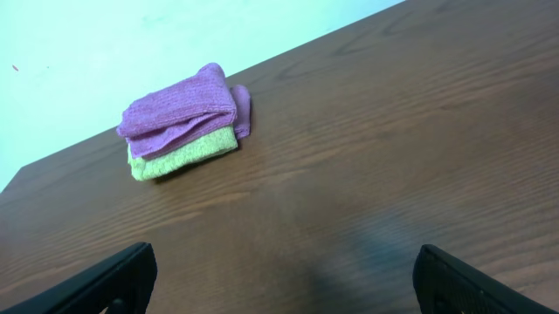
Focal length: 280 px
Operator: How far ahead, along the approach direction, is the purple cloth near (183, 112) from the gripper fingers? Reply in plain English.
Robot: The forward distance from the fingertips along the gripper's pointing direction to the purple cloth near (183, 112) is 27.2 cm.
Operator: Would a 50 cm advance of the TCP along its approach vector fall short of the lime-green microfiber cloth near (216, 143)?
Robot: No.
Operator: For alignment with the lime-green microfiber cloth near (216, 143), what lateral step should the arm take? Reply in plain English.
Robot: The horizontal offset in the image from the tool tip to the lime-green microfiber cloth near (216, 143) is 8.7 cm left.
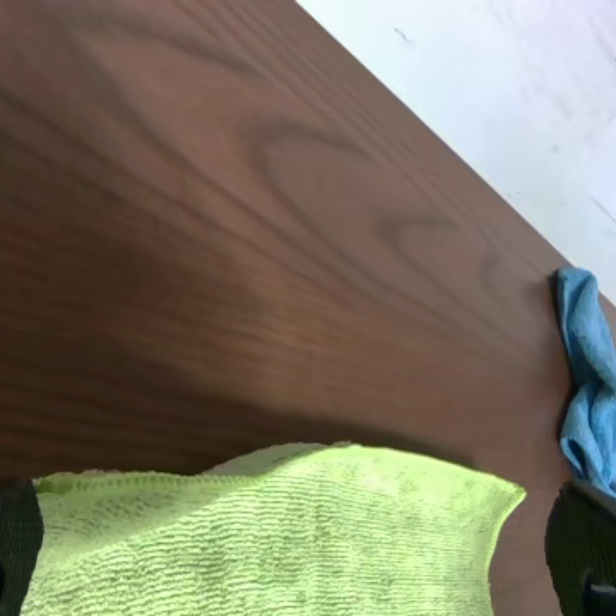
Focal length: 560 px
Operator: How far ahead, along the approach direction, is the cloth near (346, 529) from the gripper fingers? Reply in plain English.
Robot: The forward distance from the fingertips along the gripper's pointing direction to the cloth near (346, 529) is 9.7 cm.
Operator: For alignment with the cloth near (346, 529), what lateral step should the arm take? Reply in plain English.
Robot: The horizontal offset in the image from the tool tip to the cloth near (346, 529) is 2.5 cm right.
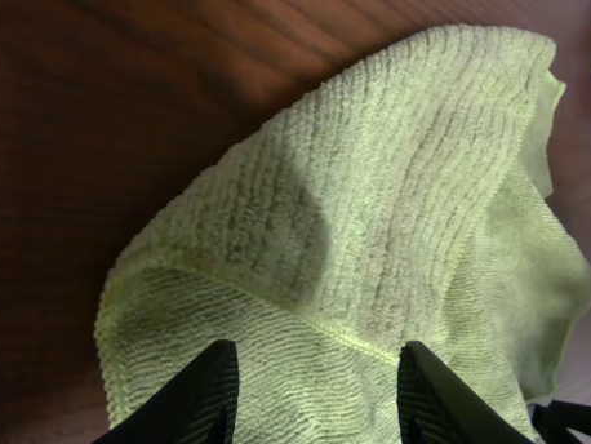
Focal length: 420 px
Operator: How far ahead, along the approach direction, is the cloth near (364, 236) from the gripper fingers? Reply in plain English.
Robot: The forward distance from the fingertips along the gripper's pointing direction to the cloth near (364, 236) is 6.7 cm.
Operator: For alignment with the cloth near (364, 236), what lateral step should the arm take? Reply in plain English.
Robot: The horizontal offset in the image from the tool tip to the cloth near (364, 236) is 2.0 cm right.
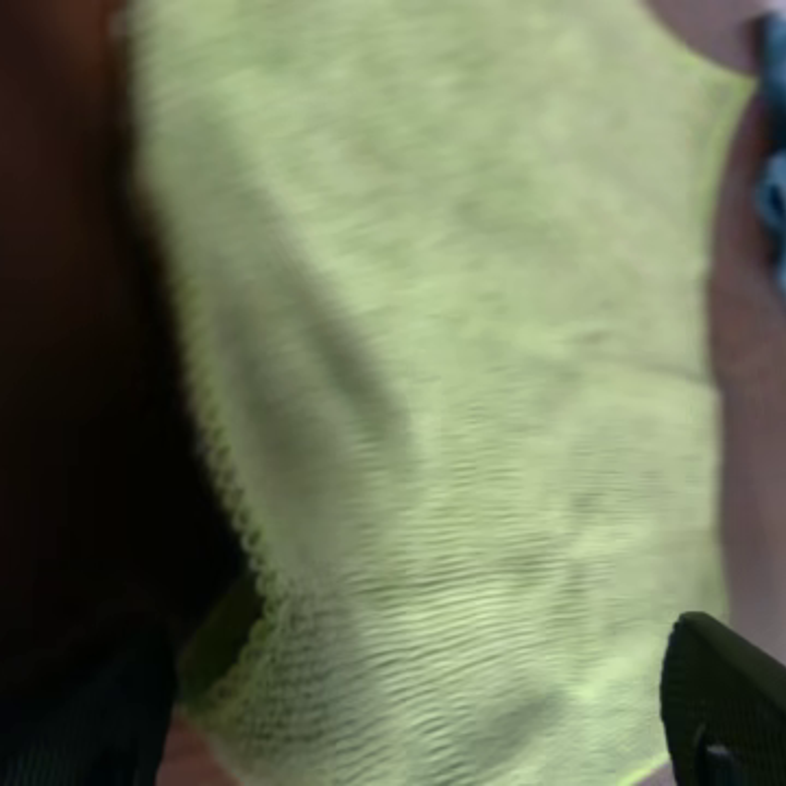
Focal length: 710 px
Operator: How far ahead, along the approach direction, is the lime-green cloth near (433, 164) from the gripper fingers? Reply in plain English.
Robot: The forward distance from the fingertips along the gripper's pointing direction to the lime-green cloth is 10.5 cm.
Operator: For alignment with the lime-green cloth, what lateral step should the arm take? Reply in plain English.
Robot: The horizontal offset in the image from the tool tip to the lime-green cloth is 0.6 cm right.
